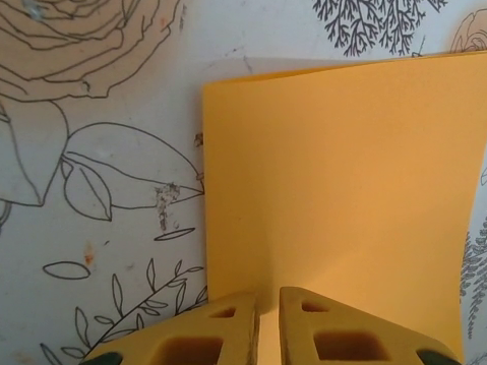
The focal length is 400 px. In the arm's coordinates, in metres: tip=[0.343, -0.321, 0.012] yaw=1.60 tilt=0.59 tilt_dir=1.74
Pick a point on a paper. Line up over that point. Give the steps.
Paper: pixel (342, 170)
Where the gripper would land: (264, 305)
Offset right in the picture ≈ 0.022 m
Offset up in the picture ≈ 0.030 m
Picture right, in the arm's axes = (cos(yaw), sin(yaw)) = (cos(1.60), sin(1.60)) = (-0.029, 1.000)
Picture up, in the arm's axes = (-sin(yaw), cos(yaw)) = (-1.000, -0.029)
Move = offset right * picture right + offset up * picture up = 0.022 * (-0.029, 1.000) + 0.030 * (-1.000, -0.029) = (-0.031, 0.021) m
Goal = tip + move = (0.343, -0.321) + (-0.031, 0.021) = (0.312, -0.300) m
Distance to move = sqrt((-0.031)^2 + 0.021^2) = 0.037 m
Lined up before moving (within 0.02 m)? 0.037 >= 0.02, so no
